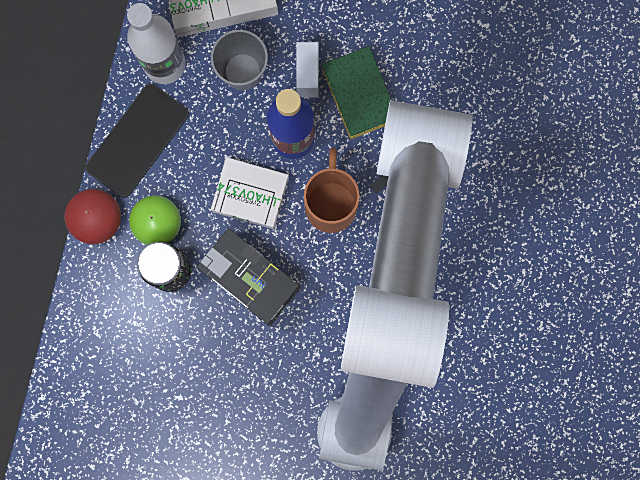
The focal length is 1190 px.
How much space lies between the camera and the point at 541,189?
166.2 centimetres

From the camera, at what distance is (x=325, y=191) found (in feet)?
5.440

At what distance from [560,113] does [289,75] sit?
1.265 ft

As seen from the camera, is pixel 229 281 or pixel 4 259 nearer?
pixel 229 281

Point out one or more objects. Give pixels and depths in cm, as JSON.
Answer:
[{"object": "box", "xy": [249, 277], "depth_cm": 157.2}]

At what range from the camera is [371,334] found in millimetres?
1006

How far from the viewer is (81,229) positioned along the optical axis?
1593mm

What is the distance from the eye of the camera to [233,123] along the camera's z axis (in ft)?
5.489

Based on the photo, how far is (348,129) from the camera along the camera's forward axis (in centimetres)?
164.3

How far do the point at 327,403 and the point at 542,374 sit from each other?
11.74 inches

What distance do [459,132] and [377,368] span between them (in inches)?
10.51

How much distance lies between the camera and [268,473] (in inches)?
63.79

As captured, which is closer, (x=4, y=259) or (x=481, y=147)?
(x=481, y=147)

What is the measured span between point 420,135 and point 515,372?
585mm

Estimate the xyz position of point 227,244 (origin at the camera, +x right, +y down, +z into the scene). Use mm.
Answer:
(-123, 6, 1577)

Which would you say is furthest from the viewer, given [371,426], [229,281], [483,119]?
[483,119]

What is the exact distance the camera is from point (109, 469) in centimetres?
162.1

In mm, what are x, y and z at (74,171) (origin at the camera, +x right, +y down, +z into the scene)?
(-539, -151, 2613)
